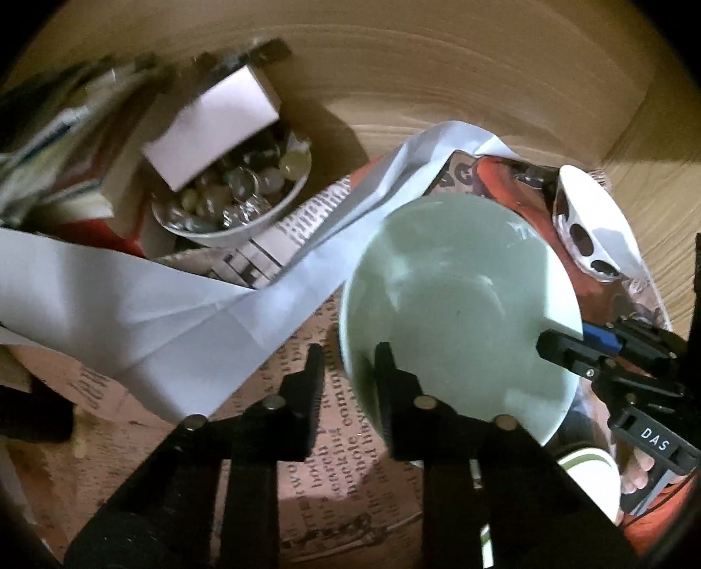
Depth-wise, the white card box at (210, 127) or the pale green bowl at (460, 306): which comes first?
the white card box
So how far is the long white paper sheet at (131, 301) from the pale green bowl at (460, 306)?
19.3 centimeters
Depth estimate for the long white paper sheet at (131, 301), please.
11.5 centimeters
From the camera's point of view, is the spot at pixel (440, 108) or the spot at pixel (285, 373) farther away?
the spot at pixel (440, 108)
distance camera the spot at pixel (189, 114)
9.1 centimeters
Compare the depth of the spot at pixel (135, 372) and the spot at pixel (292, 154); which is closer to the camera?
the spot at pixel (135, 372)
